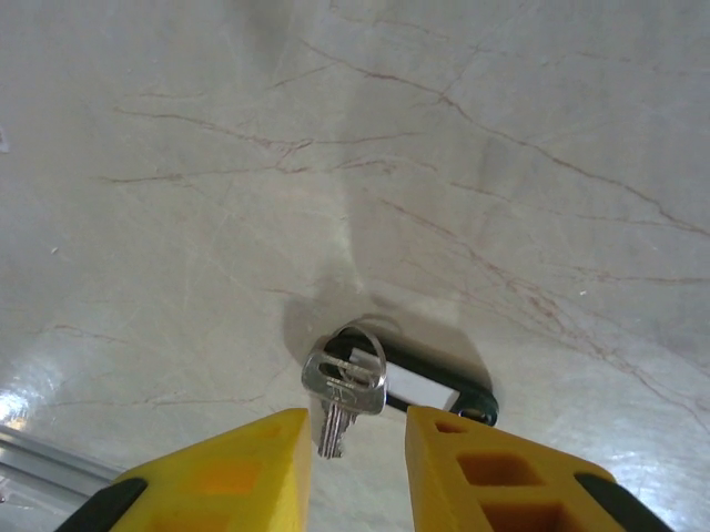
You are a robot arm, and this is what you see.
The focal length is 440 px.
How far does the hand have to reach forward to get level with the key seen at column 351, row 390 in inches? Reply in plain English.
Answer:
Estimated 1.0in.
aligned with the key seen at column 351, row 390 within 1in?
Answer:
Yes.
